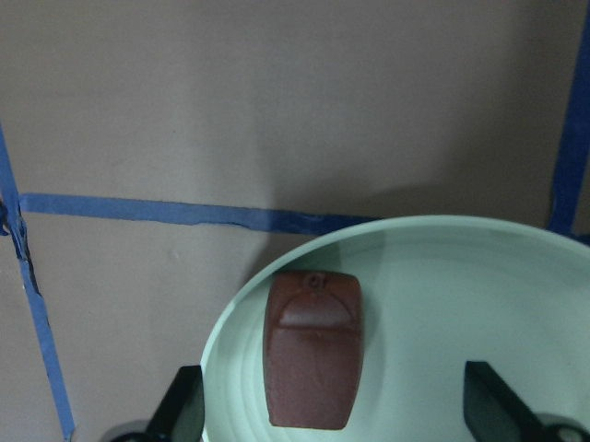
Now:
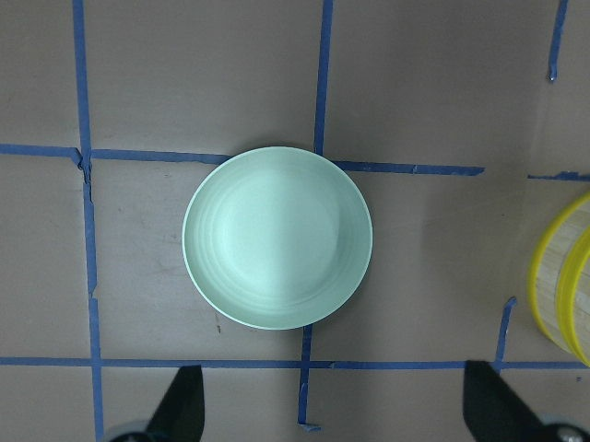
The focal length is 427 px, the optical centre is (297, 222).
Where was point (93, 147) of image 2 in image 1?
[22, 190]
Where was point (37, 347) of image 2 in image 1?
out of view
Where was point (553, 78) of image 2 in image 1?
out of view
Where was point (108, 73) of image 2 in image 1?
[17, 17]
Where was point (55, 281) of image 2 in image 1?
[11, 412]
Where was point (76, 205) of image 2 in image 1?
[15, 298]
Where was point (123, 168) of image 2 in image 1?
[81, 235]
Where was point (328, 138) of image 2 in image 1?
out of view
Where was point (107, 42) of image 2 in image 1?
out of view
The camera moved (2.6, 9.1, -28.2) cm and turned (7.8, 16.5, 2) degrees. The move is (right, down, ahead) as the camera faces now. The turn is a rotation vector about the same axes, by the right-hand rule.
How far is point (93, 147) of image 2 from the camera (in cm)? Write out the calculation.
Same point in image 1: (22, 190)
Lens distortion: small
Without the rotation = (22, 190) rotated by (-7.8, -16.5, -2) degrees = (-200, 263)
Parallax in x = -200 - 93 = -293 px
Pixels from centre = -200 - 297 = -497 px
Depth = (focal length * move right - pixels from centre * move ahead) / parallax = (427 * 2.6 - (-497) * (-28.2)) / (-293) = (1110.2 - 14015.4) / (-293) = -12905.2 / (-293) = 44.0 cm
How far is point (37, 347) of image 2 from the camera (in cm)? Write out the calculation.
Same point in image 1: out of view, so can't triangulate
Estimated depth ≈ 48.1 cm
